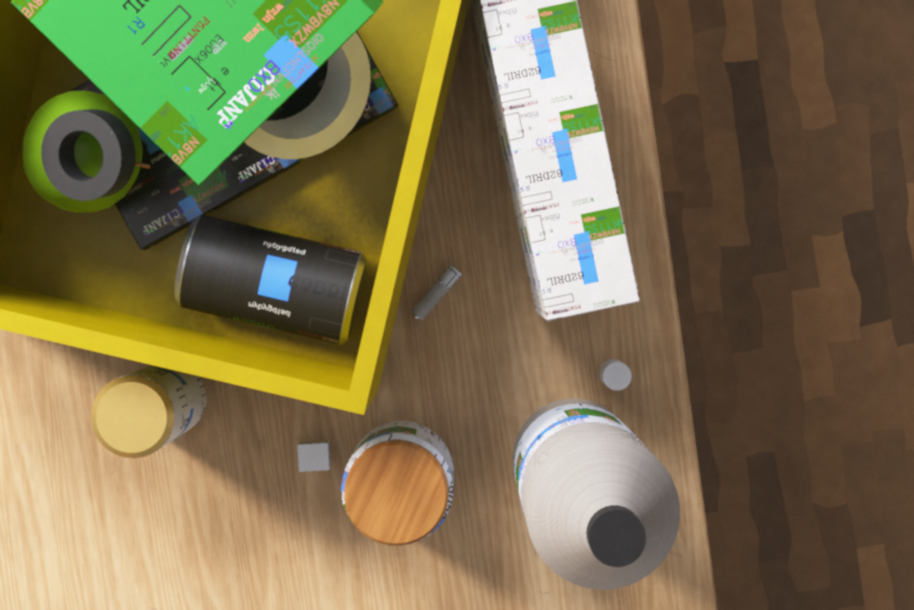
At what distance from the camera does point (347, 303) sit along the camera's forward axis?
1.05 metres

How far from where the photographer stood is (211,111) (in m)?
0.97

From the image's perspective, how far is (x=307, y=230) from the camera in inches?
43.89

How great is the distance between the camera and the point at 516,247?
44.02 inches

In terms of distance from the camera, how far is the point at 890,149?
6.226 feet

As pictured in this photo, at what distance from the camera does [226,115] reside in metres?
0.97

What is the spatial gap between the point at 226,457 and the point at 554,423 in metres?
0.26

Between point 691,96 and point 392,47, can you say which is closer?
point 392,47

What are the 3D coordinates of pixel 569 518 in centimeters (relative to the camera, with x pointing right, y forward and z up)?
(6.2, 85.0, -11.7)

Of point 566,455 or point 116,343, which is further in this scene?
point 116,343

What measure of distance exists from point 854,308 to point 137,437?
1148 millimetres

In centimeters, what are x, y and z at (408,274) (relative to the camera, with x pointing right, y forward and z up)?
(-3.4, 111.9, 2.2)

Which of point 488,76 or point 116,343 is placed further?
point 488,76

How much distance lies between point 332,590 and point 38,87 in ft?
1.37

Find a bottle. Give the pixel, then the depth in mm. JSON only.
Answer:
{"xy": [593, 496], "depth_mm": 844}

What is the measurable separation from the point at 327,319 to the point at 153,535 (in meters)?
0.22

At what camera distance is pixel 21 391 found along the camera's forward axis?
1.12 m

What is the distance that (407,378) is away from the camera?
1.12 m
